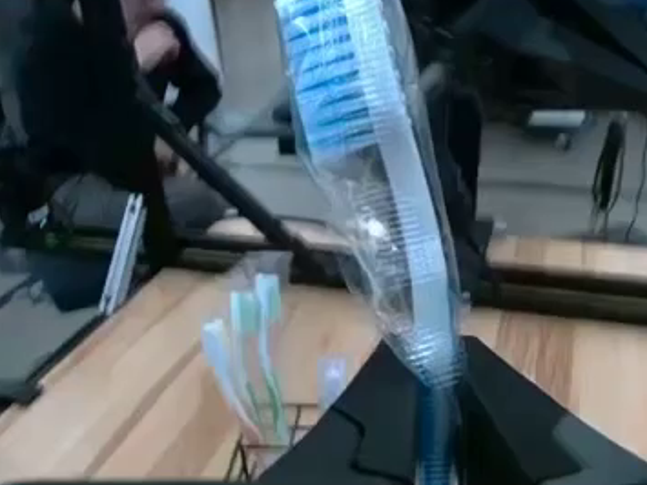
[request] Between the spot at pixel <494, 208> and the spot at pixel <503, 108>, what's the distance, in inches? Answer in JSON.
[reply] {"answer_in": 100.5}
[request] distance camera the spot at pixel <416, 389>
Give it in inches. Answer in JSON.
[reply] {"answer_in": 3.2}
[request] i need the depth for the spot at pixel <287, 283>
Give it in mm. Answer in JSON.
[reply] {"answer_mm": 763}
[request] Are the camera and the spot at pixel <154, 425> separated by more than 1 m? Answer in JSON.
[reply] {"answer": false}
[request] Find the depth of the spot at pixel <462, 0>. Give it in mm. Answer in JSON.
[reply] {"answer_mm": 234}
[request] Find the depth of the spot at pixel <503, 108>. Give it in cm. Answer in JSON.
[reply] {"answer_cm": 24.8}
